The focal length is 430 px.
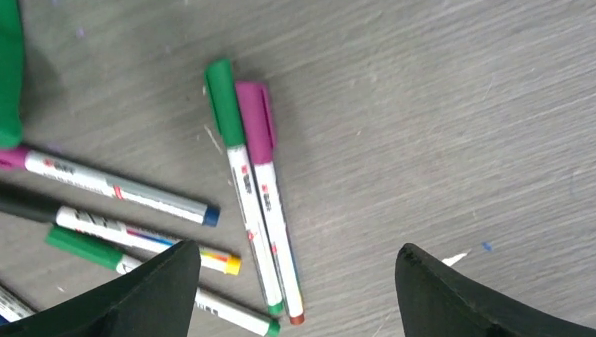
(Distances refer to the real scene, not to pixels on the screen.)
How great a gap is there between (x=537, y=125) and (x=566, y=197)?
0.048m

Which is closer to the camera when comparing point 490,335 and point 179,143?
point 490,335

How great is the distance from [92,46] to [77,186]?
0.073 metres

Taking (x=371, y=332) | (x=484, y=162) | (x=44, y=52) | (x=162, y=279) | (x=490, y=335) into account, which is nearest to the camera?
(x=490, y=335)

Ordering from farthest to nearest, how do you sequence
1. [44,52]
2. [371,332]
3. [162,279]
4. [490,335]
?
[371,332], [44,52], [162,279], [490,335]

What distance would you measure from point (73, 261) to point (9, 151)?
6.9 centimetres

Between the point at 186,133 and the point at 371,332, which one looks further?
the point at 371,332

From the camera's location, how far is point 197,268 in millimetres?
147

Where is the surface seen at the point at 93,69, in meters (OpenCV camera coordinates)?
(-0.100, -0.048, 0.216)

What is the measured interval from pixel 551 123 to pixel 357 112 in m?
0.104

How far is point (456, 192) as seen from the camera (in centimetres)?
23.8

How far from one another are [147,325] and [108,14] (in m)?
0.164

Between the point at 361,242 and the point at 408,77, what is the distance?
0.306 ft

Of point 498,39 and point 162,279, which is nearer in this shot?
point 162,279

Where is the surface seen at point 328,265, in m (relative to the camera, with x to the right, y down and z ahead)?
(0.018, 0.057, 0.248)

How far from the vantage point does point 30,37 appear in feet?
0.693

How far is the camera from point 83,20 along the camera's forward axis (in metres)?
0.210

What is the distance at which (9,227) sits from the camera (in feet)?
0.779

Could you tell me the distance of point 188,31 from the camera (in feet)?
0.697

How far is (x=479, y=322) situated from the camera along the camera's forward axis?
0.253ft

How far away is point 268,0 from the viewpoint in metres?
0.210

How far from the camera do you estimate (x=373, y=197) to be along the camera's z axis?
238mm

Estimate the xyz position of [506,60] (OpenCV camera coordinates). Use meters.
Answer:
(0.105, -0.054, 0.219)
